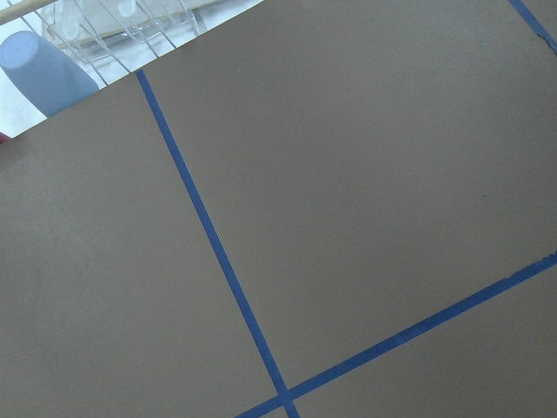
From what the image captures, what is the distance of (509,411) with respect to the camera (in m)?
0.375

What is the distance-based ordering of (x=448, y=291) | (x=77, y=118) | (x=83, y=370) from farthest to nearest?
1. (x=77, y=118)
2. (x=83, y=370)
3. (x=448, y=291)

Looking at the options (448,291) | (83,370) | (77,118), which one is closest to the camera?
(448,291)

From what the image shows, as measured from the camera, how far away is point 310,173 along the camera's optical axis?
45.7 cm

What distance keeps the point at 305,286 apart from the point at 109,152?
274 mm

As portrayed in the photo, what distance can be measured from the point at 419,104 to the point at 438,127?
1.27 inches

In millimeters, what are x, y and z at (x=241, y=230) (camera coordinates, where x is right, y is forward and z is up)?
(-38, 454, -22)

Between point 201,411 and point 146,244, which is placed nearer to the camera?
point 201,411

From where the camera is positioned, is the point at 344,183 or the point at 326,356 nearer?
the point at 326,356

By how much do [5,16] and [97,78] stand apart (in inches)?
5.90

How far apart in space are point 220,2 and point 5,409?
1.900 feet

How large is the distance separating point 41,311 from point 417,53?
492 mm

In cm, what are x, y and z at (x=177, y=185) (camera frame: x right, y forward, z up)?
(-11.1, 47.9, 2.6)

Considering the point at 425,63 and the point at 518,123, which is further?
the point at 425,63

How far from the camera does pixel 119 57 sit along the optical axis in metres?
0.632

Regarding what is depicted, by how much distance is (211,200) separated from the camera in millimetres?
468

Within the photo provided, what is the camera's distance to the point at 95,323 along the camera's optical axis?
45.5 centimetres

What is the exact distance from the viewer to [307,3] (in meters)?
0.509

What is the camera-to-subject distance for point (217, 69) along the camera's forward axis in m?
0.506

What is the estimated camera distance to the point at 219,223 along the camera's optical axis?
460 mm

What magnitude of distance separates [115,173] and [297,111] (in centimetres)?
21.6

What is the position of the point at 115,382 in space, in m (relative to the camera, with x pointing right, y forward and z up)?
(-0.164, 0.436, -0.175)

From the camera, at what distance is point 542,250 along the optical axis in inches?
15.83
